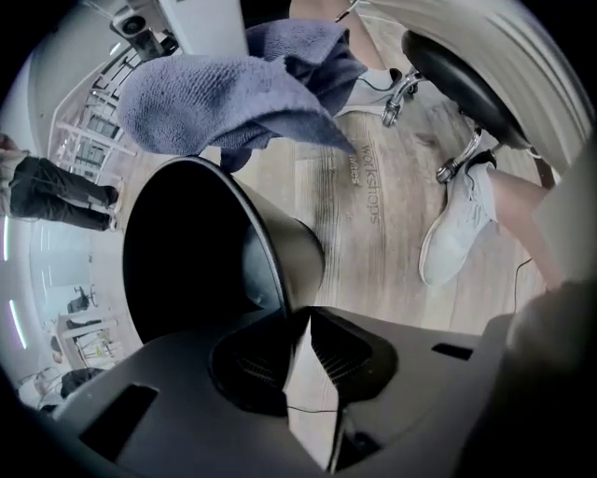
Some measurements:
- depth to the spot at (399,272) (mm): 262
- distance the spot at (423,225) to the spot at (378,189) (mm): 132
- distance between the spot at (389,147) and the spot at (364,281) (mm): 329
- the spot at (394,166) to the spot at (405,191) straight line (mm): 66
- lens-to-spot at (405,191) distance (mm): 267
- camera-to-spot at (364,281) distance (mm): 278
